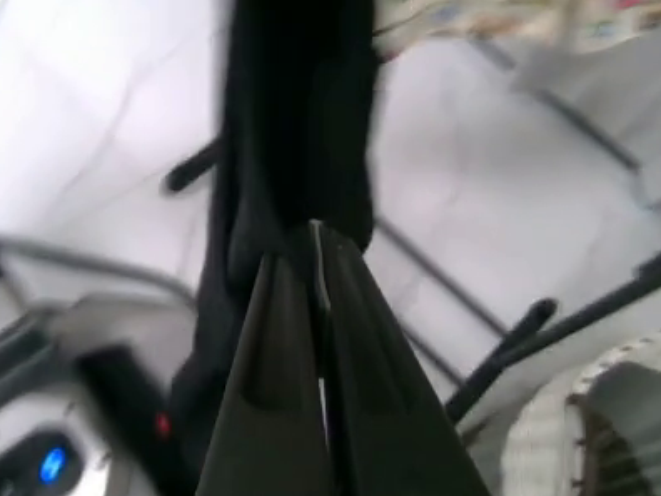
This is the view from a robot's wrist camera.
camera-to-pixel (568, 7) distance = 22.2 inches
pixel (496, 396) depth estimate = 41.5 inches
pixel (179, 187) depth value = 43.6 inches
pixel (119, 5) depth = 51.8 inches
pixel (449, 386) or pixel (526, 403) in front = Pixel (526, 403)
